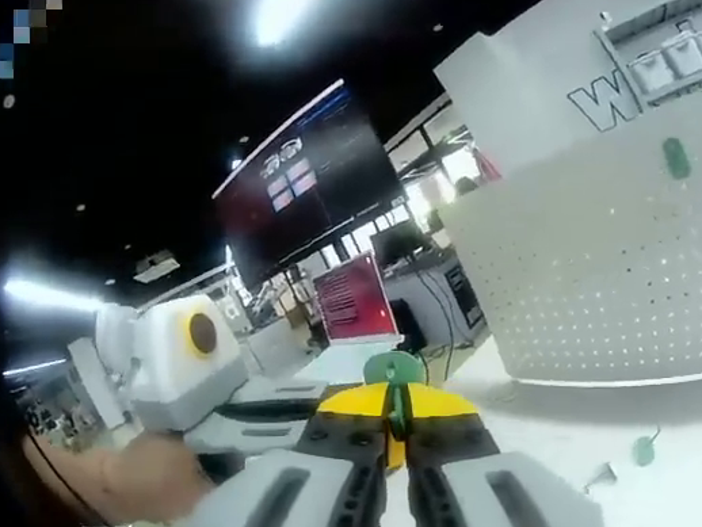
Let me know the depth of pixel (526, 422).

34.8 cm

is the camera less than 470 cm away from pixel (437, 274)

yes

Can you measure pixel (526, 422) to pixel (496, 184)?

37.9 cm

